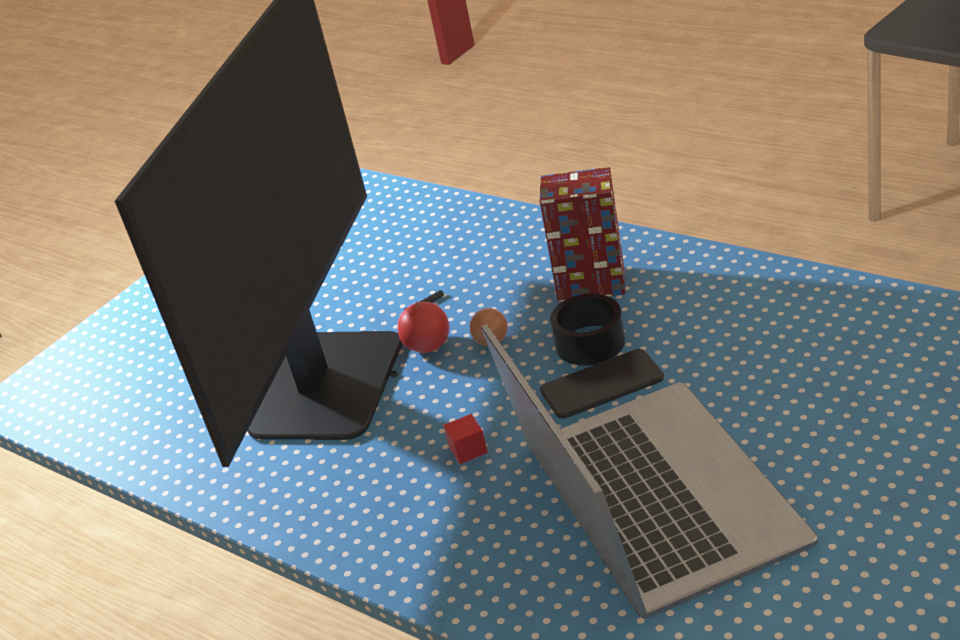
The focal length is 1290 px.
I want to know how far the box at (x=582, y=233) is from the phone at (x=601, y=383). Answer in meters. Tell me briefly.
roughly 0.2 m
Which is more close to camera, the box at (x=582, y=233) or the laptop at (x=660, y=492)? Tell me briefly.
The laptop, by the look of it.
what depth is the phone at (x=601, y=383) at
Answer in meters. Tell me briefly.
Approximately 1.6 m.
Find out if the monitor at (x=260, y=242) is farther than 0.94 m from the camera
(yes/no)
Yes.
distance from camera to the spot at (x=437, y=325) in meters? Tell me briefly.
About 1.7 m from the camera.
